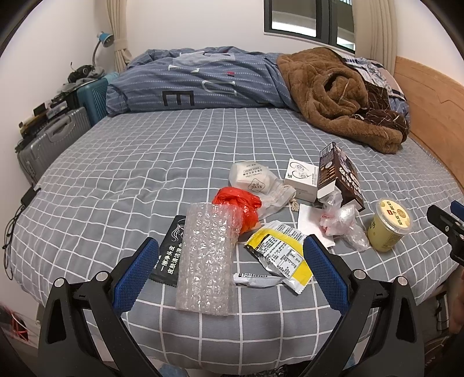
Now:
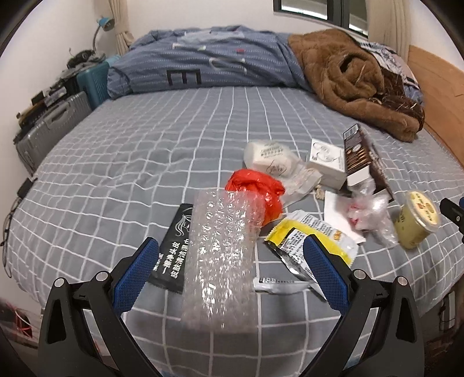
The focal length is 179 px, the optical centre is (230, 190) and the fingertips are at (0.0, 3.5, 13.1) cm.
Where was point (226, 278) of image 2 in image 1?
[211, 270]
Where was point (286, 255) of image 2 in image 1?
[261, 256]
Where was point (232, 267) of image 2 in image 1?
[215, 261]
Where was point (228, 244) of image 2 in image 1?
[212, 244]
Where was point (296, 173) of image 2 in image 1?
[274, 189]
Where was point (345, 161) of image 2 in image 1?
[318, 176]
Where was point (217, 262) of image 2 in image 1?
[204, 257]
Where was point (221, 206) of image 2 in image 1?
[208, 216]
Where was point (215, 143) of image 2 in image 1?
[206, 163]
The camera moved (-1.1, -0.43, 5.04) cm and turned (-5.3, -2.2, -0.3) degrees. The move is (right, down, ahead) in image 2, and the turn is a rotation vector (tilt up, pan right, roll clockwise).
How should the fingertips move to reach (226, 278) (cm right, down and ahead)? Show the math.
Match in image 1: (211, 270)
Lens distortion: small
With the camera's turn undone = (211, 270) rotated by (5.3, 2.2, 0.3) degrees = (218, 251)
Parallax in y = 251 - 278 = -27 px
Pixels from centre = 251 - 190 = 61 px
Depth = (focal length · move down - pixels from centre · move ahead) / parallax = (179 · (-0.43) - 61 · 5.04) / (-27) = (-76.97 - 307.44) / (-27) = -384.41 / (-27) = 14.2 cm
Right of the camera ≈ -0.3 cm
Down from the camera ≈ 7.7 cm
Offset = (right, down, depth) - fingertips = (-0.3, 7.7, 14.2) - (0.0, 3.5, 13.1) = (-0.3, 4.2, 1.1) cm
Between the fingers? no
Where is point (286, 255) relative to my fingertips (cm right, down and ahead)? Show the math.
Match in image 1: (261, 256)
Lens distortion: too large to triangulate
Depth ≈ 18.2 cm
Right of the camera ≈ 6.1 cm
Down from the camera ≈ 7.2 cm
Offset = (right, down, depth) - fingertips = (6.1, 7.2, 18.2) - (0.0, 3.5, 13.1) = (6.1, 3.7, 5.1) cm
Between the fingers? no
